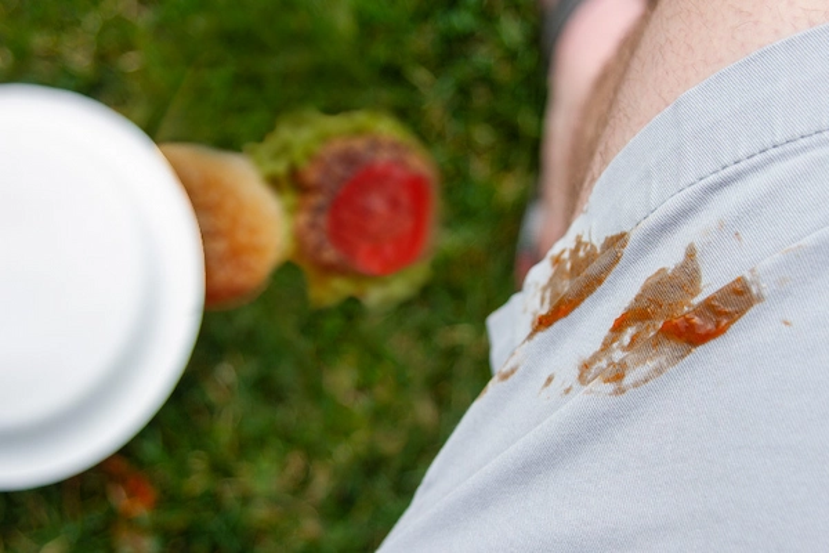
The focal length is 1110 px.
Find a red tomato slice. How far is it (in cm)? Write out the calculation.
Position in the image: (382, 217)
Edges: (355, 268), (408, 169)
Apparent span = √((408 − 355)² + (268 − 169)²) = 112 px
True span ≈ 7.4 cm
Depth = focal length × true span ÷ apparent span = 1110 × 7.4 ÷ 112 = 73.3 cm
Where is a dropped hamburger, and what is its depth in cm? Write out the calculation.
Position in the image: (315, 209)
Edges: (194, 206), (434, 209)
Apparent span = √((434 − 194)² + (209 − 206)²) = 240 px
True span ≈ 15.6 cm
Depth = focal length × true span ÷ apparent span = 1110 × 15.6 ÷ 240 = 72.2 cm
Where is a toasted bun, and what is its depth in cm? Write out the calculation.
Position in the image: (231, 220)
Edges: (206, 147), (256, 295)
Apparent span = √((256 − 206)² + (295 − 147)²) = 156 px
True span ≈ 9.9 cm
Depth = focal length × true span ÷ apparent span = 1110 × 9.9 ÷ 156 = 70.4 cm
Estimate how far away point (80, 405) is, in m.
0.63
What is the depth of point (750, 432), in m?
0.43
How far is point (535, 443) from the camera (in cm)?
47.8
